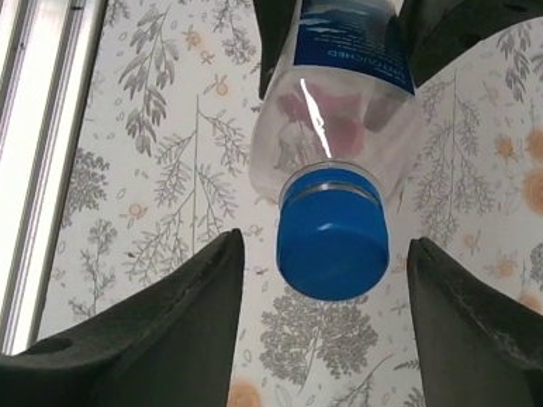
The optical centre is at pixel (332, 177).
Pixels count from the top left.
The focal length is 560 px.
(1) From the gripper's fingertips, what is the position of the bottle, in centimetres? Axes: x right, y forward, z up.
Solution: [0.4, 1.7, 3.6]
